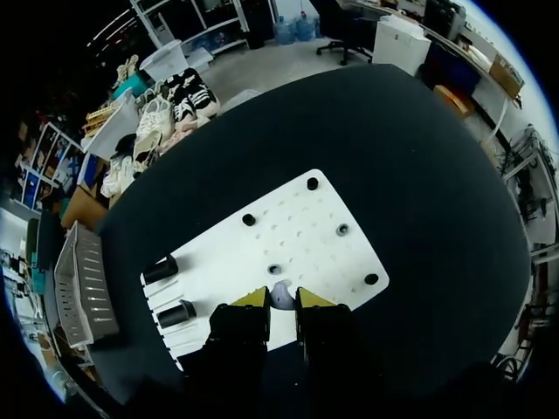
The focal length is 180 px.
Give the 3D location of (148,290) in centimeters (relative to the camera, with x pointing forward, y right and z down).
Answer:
(20.1, -19.8, 10.4)

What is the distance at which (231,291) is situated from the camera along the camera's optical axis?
187mm

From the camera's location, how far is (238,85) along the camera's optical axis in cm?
147.1

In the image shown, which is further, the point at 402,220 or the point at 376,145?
the point at 376,145

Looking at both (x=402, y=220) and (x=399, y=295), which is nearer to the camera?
(x=399, y=295)

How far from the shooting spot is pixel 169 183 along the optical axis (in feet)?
0.828

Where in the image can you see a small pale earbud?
(279, 295)

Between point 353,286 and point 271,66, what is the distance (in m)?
2.216

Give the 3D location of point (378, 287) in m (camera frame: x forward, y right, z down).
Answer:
(0.166, 0.100, 0.072)

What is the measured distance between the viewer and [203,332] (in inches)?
7.01

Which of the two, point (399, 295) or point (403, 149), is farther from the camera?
point (403, 149)

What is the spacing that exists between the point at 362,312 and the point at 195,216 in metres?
0.235

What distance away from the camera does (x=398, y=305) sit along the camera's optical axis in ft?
0.531

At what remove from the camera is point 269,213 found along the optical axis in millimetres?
204

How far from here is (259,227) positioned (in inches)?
7.93

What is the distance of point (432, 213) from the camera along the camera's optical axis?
0.593ft

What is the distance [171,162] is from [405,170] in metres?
0.363

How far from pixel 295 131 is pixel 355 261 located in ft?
0.618
